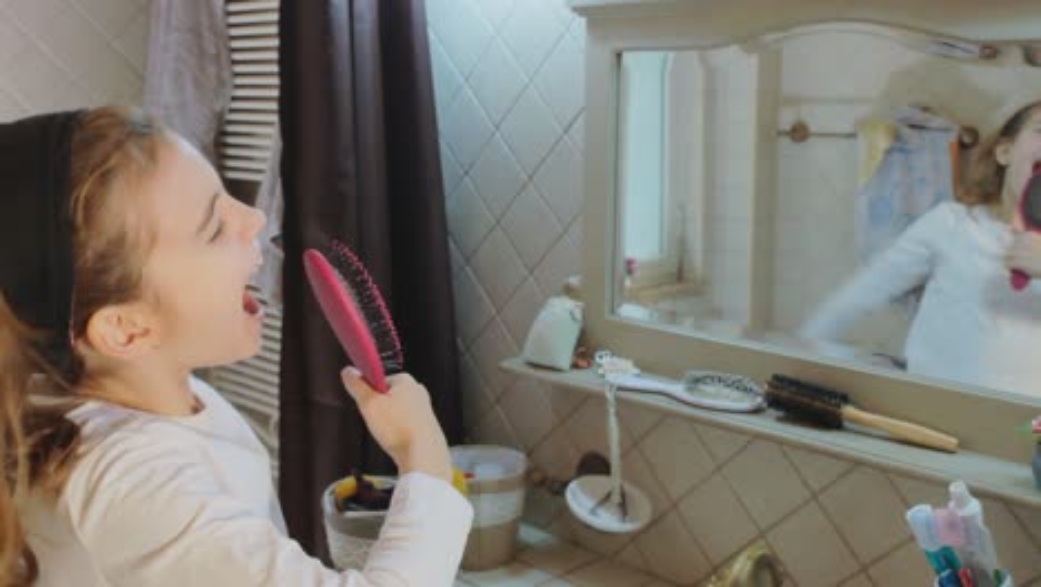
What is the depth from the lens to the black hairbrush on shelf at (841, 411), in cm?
122.3
